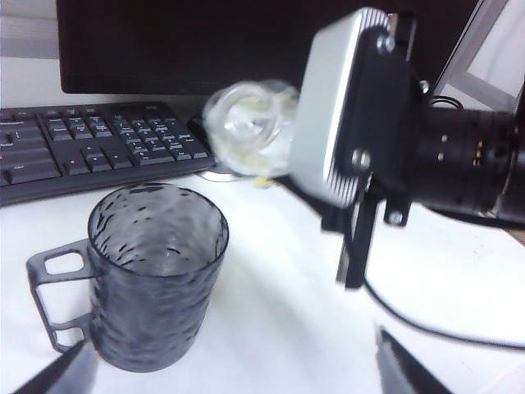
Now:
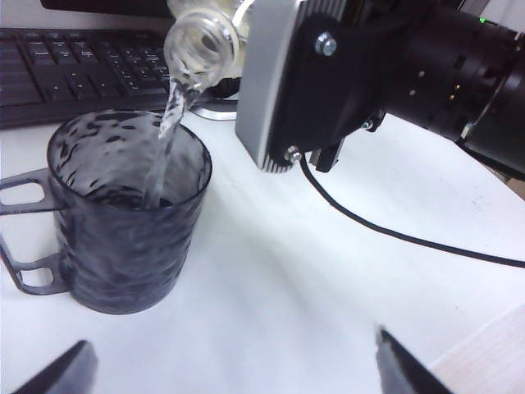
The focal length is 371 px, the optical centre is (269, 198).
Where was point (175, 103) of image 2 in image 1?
moved
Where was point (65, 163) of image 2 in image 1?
[100, 233]
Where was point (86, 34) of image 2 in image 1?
[100, 108]
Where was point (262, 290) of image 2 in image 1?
[275, 344]
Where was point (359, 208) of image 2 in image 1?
hidden
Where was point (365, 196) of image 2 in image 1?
hidden
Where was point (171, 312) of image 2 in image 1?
[188, 371]
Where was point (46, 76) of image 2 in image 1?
[65, 151]
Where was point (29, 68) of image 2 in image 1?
[50, 144]
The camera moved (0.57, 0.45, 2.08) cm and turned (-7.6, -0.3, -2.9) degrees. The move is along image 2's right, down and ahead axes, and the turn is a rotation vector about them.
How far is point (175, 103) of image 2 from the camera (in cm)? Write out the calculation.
Same point in image 1: it moved, so can't triangulate
Depth by eye ≈ 16.5 cm
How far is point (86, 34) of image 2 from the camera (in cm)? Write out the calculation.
Same point in image 1: (100, 108)
Lens distortion: small
Without the rotation = (100, 108) rotated by (7.6, 0.3, 2.9) degrees = (101, 45)
Parallax in x = 101 - 86 = 15 px
Pixels from centre = 101 - 269 = -168 px
Depth = (focal length * move right - pixels from centre * move ahead) / parallax = (371 * 0.57 - (-168) * 2.08) / 15 = (211.47 - (-349.44)) / 15 = 560.91 / 15 = 37.4 cm
